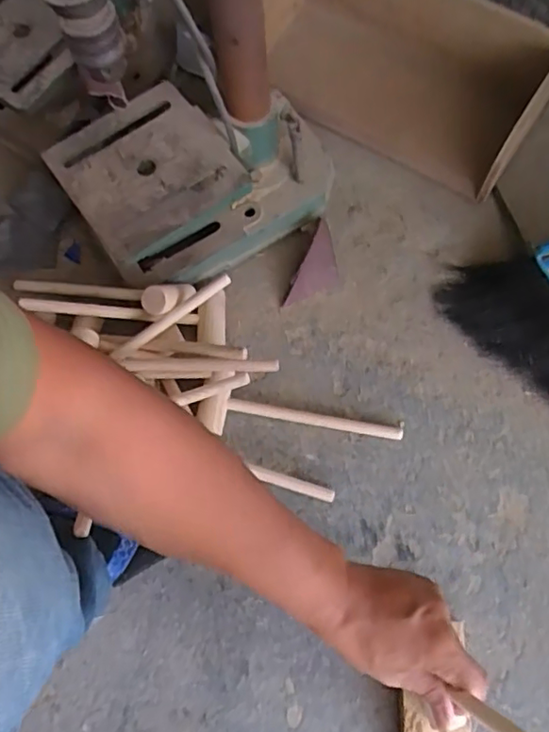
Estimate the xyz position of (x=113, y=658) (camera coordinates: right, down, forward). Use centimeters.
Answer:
(-15.1, 27.4, 55.5)

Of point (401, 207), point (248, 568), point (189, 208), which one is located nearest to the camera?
point (248, 568)

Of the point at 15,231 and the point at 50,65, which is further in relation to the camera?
the point at 15,231

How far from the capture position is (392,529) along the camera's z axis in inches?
22.82

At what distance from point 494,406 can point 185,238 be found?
0.38 m

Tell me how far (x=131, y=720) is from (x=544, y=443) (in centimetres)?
47.6

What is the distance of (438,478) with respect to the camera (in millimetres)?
588

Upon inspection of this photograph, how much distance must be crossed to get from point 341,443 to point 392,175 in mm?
335

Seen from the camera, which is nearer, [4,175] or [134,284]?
[134,284]

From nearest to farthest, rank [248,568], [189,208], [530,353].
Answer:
[248,568]
[189,208]
[530,353]

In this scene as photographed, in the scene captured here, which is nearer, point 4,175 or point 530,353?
point 530,353

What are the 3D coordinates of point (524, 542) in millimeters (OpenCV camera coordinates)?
(242, 171, 568)

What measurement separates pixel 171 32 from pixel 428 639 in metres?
0.72

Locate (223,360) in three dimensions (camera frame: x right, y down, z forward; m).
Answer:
(-0.050, -0.005, 0.569)

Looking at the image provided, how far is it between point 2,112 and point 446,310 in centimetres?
58.6

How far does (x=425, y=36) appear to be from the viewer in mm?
637

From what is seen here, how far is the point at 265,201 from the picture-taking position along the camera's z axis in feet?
2.11

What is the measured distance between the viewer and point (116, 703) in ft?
1.78

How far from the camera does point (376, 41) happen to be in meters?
0.67

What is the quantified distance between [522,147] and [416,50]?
0.16 metres

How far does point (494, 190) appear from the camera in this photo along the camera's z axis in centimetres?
63.9

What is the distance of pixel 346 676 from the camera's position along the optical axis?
53.7 cm

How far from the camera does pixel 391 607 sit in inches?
17.02
